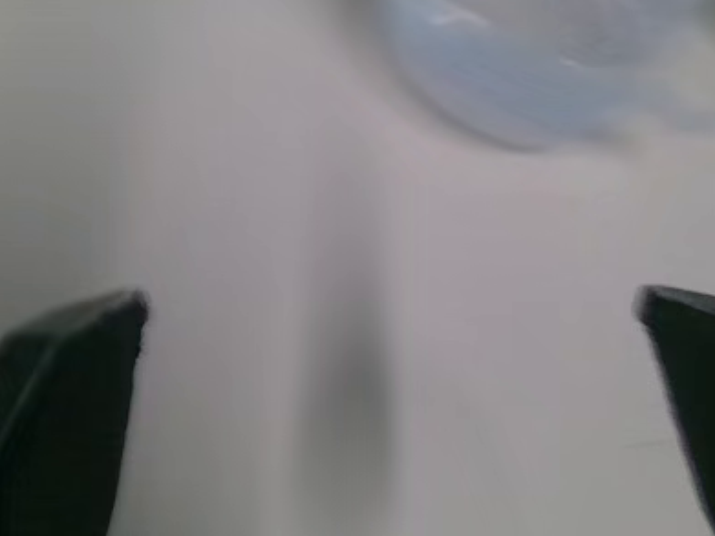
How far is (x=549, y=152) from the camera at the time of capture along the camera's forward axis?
0.223 m

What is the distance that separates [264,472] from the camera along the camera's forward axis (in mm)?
152

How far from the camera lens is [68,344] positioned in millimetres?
72

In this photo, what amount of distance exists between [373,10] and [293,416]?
5.54 inches

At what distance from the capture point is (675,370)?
0.308 feet

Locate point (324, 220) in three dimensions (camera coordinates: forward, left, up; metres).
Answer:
(0.191, 0.009, 0.013)

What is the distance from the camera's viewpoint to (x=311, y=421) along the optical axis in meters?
0.162

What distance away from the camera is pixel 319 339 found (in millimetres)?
173

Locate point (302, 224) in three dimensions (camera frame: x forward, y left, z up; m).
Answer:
(0.188, 0.014, 0.011)

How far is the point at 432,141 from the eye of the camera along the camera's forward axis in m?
0.214

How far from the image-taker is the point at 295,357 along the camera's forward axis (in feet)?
0.553

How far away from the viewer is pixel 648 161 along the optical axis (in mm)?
234

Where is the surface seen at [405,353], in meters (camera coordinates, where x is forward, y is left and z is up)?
(0.177, -0.012, -0.021)
